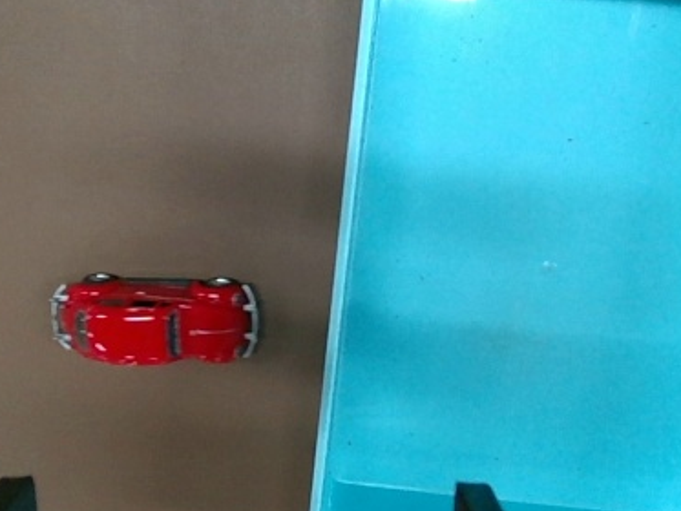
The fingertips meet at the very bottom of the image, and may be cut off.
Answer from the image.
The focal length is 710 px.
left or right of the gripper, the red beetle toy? left
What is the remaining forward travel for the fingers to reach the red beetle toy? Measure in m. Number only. 0.215
